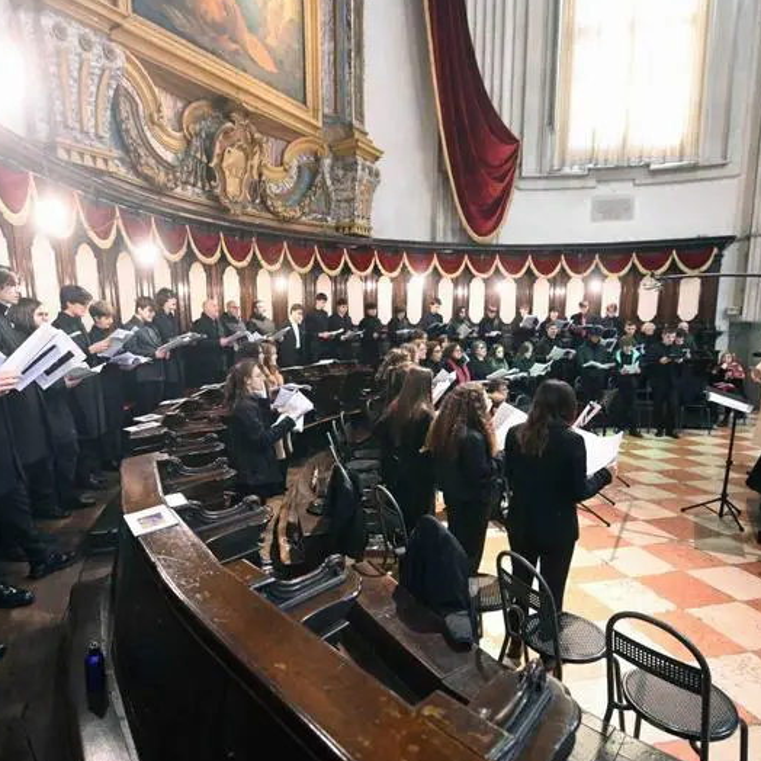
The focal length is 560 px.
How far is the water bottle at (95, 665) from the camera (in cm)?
183.9
